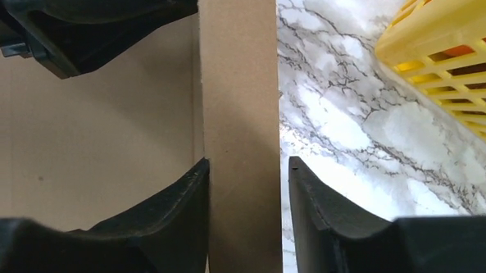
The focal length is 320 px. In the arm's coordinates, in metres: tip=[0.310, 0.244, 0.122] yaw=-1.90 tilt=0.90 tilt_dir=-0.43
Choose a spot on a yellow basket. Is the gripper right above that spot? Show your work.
Yellow basket: pixel (467, 1)
Spot straight below the gripper: (251, 163)
Error right in the image ~ 0.090 m
Error up in the image ~ 0.070 m
Image right, in the arm's axes = (cos(yaw), sin(yaw)) = (cos(-1.90), sin(-1.90)) = (-0.323, -0.946)
Image up, in the arm's axes = (-sin(yaw), cos(yaw)) = (0.946, -0.323)
Move = error right * image right + error up * image up = 0.090 * (-0.323, -0.946) + 0.070 * (0.946, -0.323) = (0.037, -0.108) m
Target = tip + move = (0.310, 0.244) + (0.037, -0.108) = (0.347, 0.136) m
Distance to move = sqrt(0.037**2 + (-0.108)**2) = 0.114 m
Lined up (within 0.02 m)? 0.114 >= 0.02, so no
